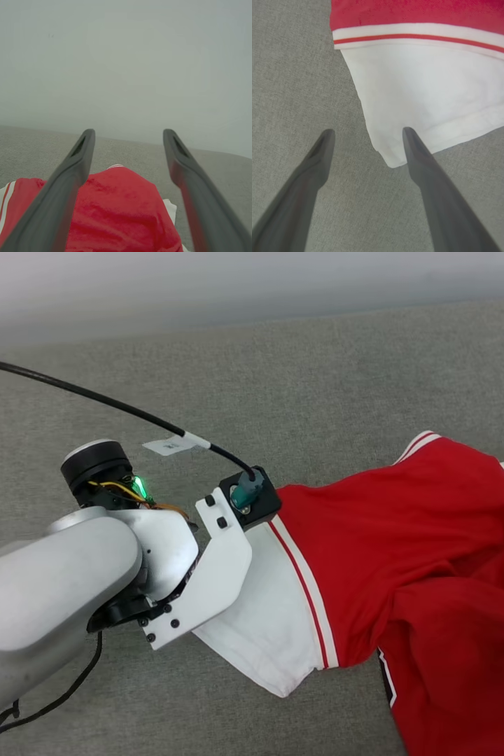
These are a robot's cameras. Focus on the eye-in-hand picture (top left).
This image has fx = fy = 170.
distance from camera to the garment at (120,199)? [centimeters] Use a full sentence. The distance from the camera to the garment at (120,199) is 22.0 centimeters.
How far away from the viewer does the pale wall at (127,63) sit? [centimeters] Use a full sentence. The pale wall at (127,63) sits 53.3 centimeters from the camera.
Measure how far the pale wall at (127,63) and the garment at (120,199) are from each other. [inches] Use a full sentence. The pale wall at (127,63) and the garment at (120,199) sit about 16.9 inches from each other.
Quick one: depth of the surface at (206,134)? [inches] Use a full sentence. In camera coordinates, the surface at (206,134) has a depth of 23.4 inches.
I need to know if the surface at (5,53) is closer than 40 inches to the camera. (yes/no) yes
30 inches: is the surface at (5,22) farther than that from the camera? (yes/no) no
